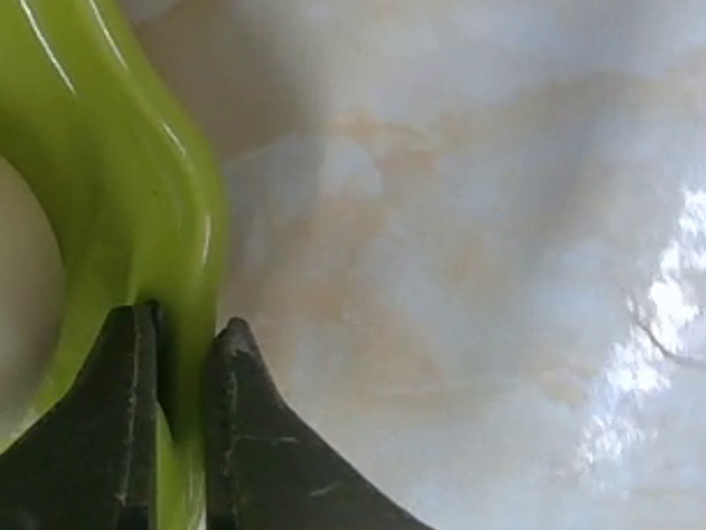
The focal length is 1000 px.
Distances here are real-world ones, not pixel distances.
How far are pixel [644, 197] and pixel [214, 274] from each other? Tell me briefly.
Straight-line distance, pixel [644, 197] to pixel [214, 274]: 2.5 inches.
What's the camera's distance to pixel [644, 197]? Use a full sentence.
The camera sees pixel [644, 197] at a depth of 6.0 inches.
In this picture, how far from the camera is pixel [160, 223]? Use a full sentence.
Along the camera's viewing axis, pixel [160, 223] is 5.5 inches out.
